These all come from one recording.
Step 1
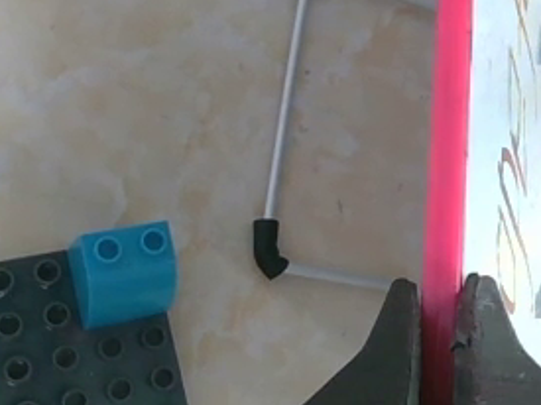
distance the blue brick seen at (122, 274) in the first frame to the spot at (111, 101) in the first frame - 87 millimetres
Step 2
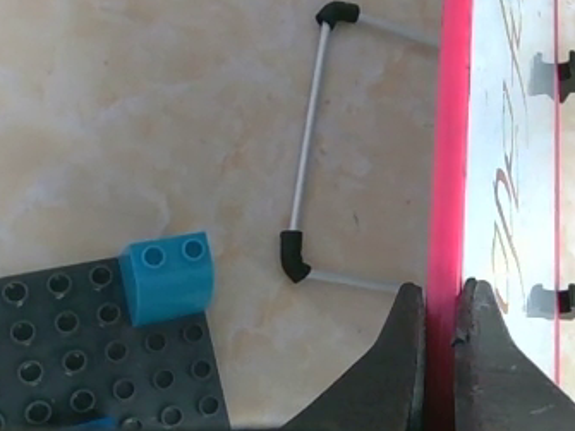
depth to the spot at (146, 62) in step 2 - 376 millimetres
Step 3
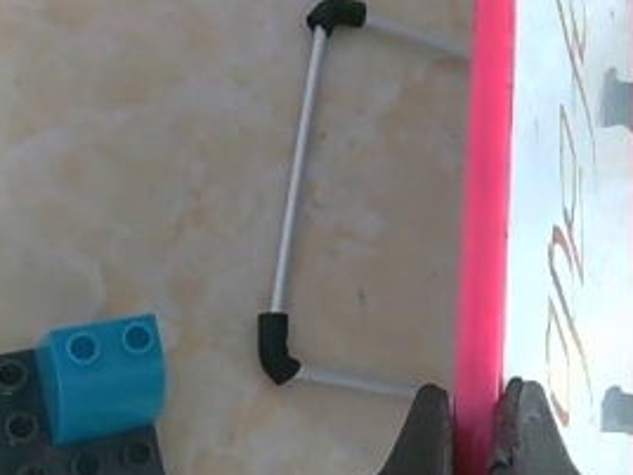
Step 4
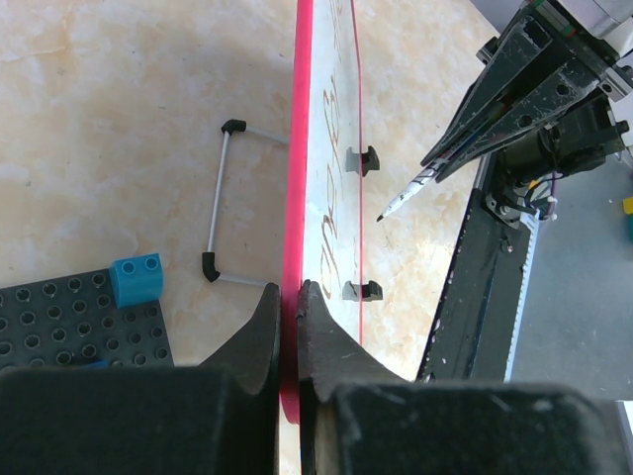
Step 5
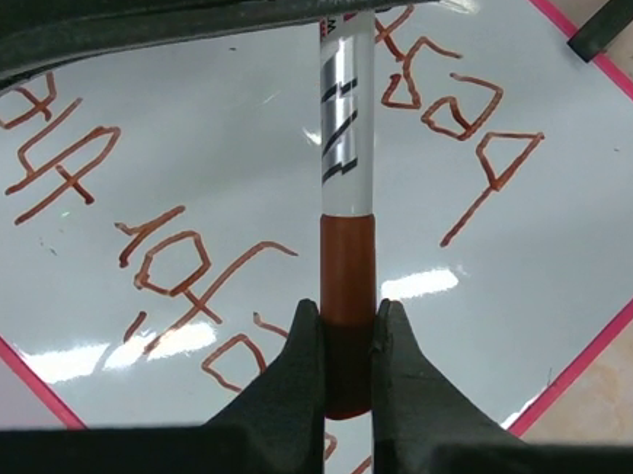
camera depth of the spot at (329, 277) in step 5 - 124 millimetres
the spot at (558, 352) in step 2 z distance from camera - 410 millimetres
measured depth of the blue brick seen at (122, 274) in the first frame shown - 316 millimetres
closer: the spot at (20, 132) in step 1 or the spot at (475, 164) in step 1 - The spot at (475, 164) in step 1
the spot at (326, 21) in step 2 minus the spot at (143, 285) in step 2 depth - 92 millimetres
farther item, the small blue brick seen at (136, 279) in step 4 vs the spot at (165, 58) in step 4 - The spot at (165, 58) in step 4
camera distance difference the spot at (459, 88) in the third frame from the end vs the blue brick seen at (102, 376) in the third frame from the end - 122 millimetres
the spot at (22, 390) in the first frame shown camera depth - 325 millimetres
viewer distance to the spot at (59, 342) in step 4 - 282 millimetres
